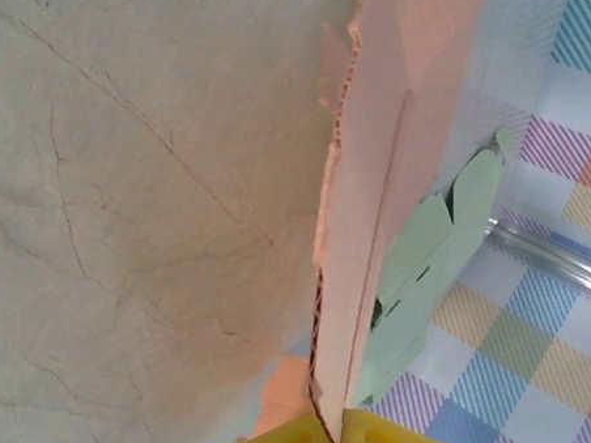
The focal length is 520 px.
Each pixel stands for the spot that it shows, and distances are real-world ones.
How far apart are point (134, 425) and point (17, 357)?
3.56 inches

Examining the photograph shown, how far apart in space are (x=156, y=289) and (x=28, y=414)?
0.061 metres

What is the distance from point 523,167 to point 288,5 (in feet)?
2.106

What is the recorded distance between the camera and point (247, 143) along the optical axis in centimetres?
21.0

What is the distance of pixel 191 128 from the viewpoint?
182 millimetres

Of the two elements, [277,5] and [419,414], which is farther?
[419,414]

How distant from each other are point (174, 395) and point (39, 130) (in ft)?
0.530

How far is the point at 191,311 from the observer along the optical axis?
234mm

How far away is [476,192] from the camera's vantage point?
519mm

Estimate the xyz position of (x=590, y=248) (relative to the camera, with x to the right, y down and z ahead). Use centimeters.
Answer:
(46.4, 4.3, 77.2)

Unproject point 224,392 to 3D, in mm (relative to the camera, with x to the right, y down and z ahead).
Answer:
(-42, 101, 301)

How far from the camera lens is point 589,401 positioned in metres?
0.698

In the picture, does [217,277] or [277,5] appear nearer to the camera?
[277,5]

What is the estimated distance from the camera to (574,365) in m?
0.730

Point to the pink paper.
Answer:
(381, 167)

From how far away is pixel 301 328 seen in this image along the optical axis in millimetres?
349

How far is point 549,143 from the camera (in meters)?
0.669

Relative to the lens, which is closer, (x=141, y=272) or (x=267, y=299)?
(x=141, y=272)
